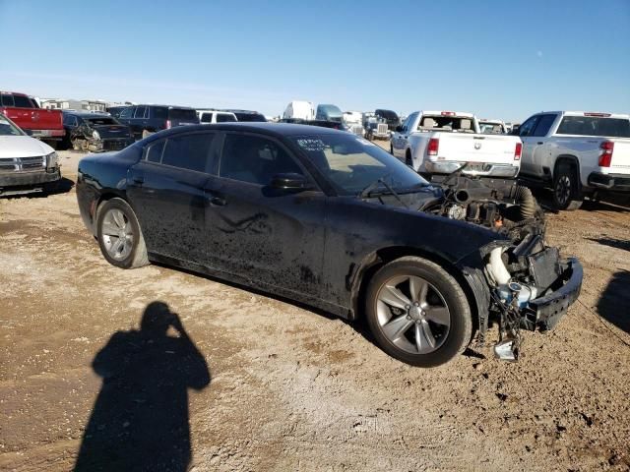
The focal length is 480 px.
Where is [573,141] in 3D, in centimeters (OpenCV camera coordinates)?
(496, -182, 914)

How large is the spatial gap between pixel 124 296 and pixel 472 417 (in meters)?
3.13

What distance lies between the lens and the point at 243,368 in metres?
3.23

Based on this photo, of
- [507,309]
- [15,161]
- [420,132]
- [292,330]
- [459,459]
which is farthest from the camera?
[420,132]

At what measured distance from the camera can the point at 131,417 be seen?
2656mm

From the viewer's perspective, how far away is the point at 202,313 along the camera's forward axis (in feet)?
13.3

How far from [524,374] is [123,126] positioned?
1733 cm

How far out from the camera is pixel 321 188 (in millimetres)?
3664

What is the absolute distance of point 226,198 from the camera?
402 centimetres

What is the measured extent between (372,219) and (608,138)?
731cm

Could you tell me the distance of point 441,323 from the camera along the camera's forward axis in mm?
3152

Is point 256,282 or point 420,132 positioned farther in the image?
point 420,132

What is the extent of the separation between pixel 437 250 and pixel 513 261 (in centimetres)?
71

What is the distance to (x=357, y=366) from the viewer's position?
331 cm

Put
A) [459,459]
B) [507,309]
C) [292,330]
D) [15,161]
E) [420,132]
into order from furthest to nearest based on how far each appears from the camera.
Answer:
[420,132] > [15,161] > [292,330] > [507,309] > [459,459]

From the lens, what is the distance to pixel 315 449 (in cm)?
247

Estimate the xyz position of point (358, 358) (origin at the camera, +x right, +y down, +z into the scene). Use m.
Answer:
(0.31, 0.88, 3.41)

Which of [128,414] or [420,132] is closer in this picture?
[128,414]

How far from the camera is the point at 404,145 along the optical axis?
1078 centimetres

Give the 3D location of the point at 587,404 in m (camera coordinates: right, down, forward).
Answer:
(1.67, 1.04, 2.93)

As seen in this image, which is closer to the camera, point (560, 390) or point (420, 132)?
point (560, 390)

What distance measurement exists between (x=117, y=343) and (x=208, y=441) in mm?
1374

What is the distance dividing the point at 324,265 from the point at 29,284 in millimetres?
3004
